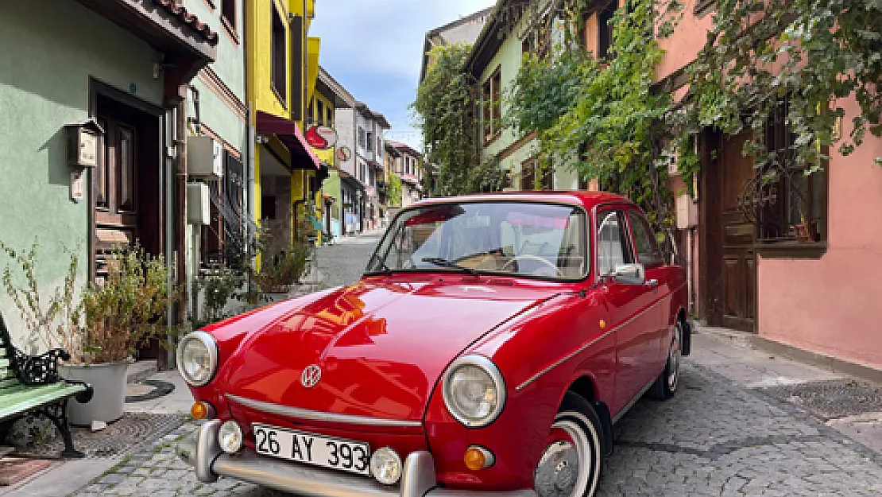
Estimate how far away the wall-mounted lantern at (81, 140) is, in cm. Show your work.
Endpoints: (88, 118), (87, 168)
True span ≈ 36.9 cm
Span in pixels = √((88 - 87)² + (168 - 118)²) = 50 px
Focal length ≈ 620 px
Depth = focal length · true span / span in pixels = 620 · 36.9 / 50 = 457.6 cm
